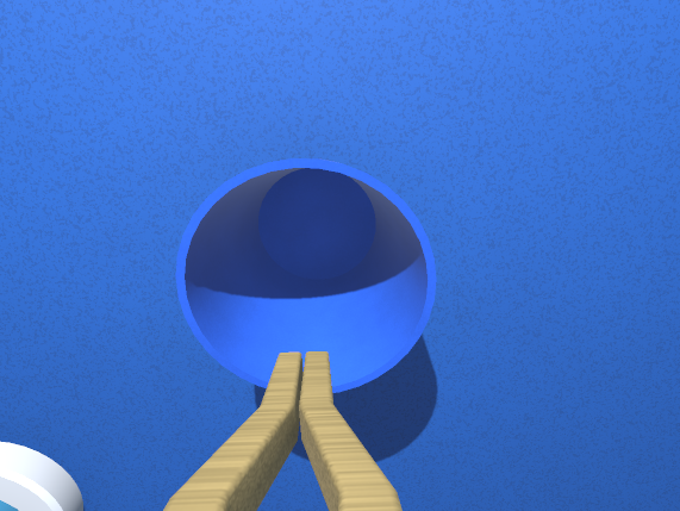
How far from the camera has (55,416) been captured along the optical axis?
28.4 cm

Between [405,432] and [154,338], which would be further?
[405,432]

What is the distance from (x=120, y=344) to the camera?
26.6 centimetres

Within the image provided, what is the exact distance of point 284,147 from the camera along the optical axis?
0.748ft

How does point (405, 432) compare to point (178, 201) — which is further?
point (405, 432)

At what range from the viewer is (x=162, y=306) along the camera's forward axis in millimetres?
258

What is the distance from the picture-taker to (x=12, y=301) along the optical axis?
25.7 centimetres

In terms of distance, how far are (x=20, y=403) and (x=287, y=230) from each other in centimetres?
18.7

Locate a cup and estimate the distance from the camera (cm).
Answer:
(306, 272), 24.6 cm

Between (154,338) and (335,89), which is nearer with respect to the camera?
(335,89)

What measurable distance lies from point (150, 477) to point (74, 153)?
0.196 meters

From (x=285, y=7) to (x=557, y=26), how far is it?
118mm

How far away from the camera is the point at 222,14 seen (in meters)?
0.208

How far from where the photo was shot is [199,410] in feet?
0.925

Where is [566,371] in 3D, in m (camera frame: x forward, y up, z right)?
(0.272, -0.066, 0.129)

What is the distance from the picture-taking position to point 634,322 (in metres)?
0.260

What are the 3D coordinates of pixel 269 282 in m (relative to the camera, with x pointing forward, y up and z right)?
(0.230, -0.013, -0.033)

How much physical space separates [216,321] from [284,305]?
0.043 meters
